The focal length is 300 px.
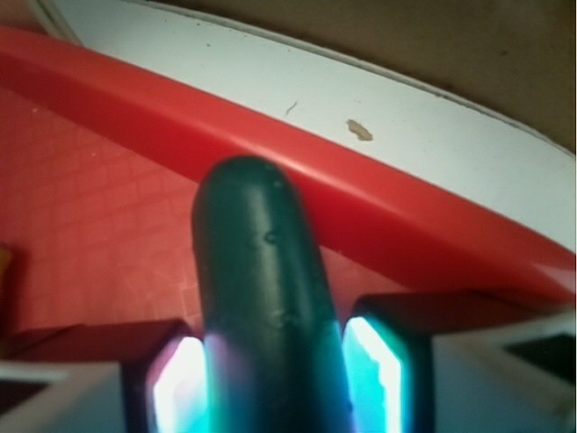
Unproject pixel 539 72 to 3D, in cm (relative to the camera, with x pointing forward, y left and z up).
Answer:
(7.5, -7.6, 4.2)

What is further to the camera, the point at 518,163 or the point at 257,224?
the point at 518,163

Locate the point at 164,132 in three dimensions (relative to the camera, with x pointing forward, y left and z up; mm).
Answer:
(79, 30, 24)

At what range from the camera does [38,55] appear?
0.285 ft

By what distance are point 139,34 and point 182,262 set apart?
0.094 m

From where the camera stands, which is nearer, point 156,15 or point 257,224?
point 257,224

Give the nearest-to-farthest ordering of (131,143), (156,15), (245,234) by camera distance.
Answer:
(245,234)
(131,143)
(156,15)

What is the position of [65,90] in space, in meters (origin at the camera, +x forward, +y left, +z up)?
(0.087, 0.065, 0.040)

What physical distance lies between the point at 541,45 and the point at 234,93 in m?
0.090

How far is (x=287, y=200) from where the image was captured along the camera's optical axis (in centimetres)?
6.6

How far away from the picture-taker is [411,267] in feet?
0.235

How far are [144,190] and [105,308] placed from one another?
3.4 cm

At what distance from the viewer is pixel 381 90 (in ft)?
0.322

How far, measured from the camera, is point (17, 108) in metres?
0.098

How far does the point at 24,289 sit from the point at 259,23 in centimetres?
11.8

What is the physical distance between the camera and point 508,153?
0.089m

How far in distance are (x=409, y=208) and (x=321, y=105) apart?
0.050 metres

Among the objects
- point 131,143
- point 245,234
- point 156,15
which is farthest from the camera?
point 156,15

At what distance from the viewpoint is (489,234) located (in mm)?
61

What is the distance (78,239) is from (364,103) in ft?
0.317

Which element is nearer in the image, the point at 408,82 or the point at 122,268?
the point at 122,268

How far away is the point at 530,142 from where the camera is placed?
0.089 meters

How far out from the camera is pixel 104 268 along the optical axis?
7.8cm
